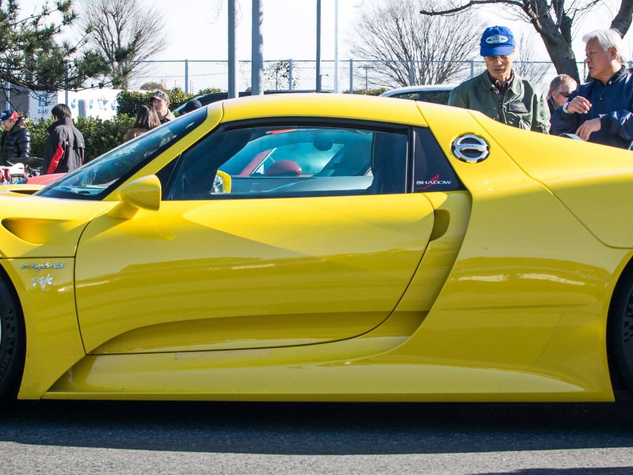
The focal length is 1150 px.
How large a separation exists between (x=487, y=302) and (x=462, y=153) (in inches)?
23.2

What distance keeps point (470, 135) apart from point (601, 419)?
1.20 metres

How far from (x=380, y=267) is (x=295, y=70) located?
2689 cm

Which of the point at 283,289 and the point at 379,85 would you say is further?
the point at 379,85

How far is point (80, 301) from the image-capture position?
400 centimetres

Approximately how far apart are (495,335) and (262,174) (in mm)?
1038

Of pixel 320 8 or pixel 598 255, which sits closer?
pixel 598 255

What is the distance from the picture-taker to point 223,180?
4.23 metres

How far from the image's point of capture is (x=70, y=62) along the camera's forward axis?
20923 mm

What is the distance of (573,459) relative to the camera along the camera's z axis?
12.4 ft

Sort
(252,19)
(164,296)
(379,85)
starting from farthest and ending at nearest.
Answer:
(379,85)
(252,19)
(164,296)

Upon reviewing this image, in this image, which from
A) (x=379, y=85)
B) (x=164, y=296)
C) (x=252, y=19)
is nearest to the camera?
(x=164, y=296)

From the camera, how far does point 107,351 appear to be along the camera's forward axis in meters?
4.04

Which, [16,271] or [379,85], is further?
[379,85]

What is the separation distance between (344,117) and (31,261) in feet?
4.12

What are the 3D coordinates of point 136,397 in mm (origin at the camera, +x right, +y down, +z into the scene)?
(-629, 557, 4023)

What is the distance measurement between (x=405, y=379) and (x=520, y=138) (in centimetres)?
103

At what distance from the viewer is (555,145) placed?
4332mm

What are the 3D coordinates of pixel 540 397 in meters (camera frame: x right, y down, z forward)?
(0.78, 0.56, 4.01)

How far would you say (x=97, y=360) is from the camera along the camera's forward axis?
13.3 ft

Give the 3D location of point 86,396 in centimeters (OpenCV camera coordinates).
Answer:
(-81, 56, 403)

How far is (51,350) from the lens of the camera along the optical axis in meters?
4.02

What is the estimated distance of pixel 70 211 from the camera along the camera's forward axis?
4172mm
